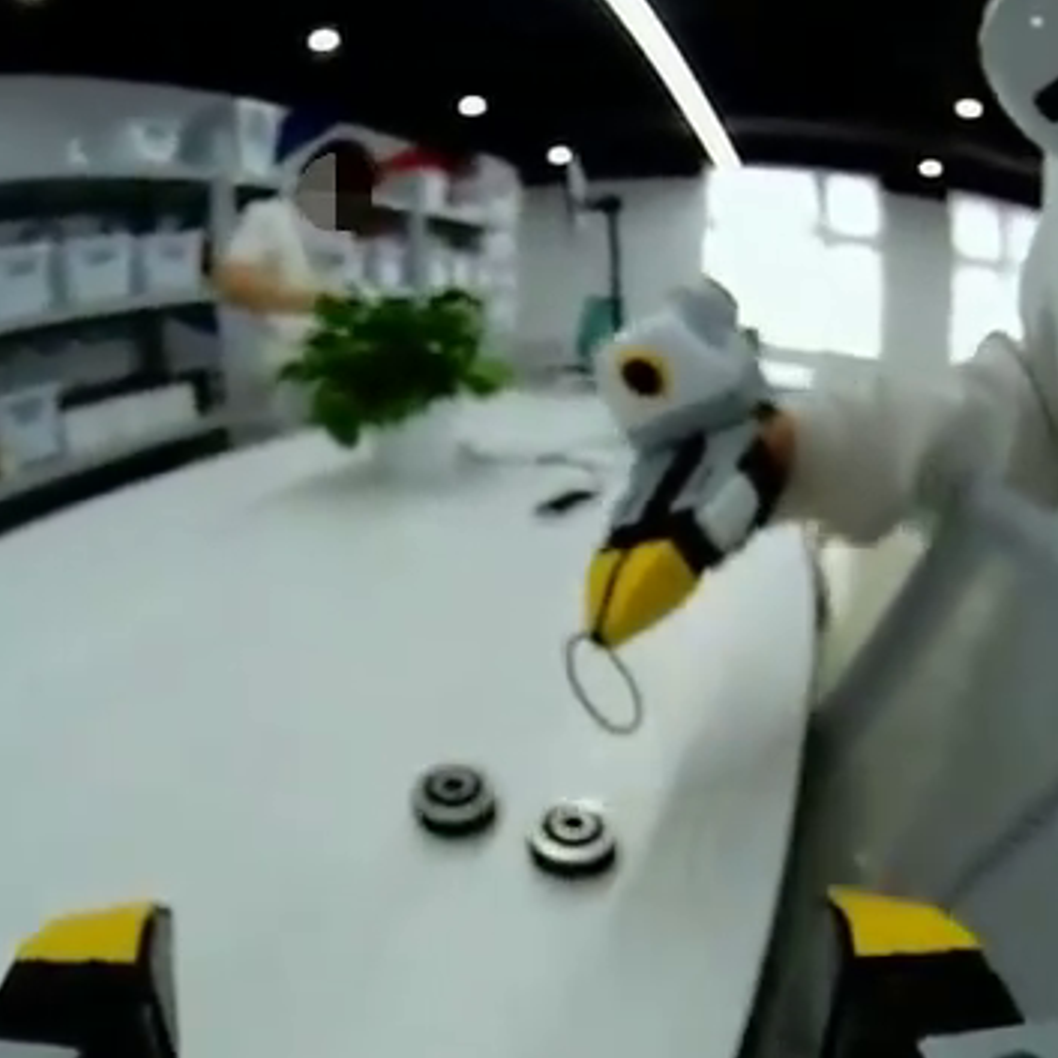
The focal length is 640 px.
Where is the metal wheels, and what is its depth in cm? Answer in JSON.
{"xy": [457, 801], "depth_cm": 30.5}
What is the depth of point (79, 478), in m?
2.37
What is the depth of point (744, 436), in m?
0.28
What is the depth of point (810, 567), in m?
0.61
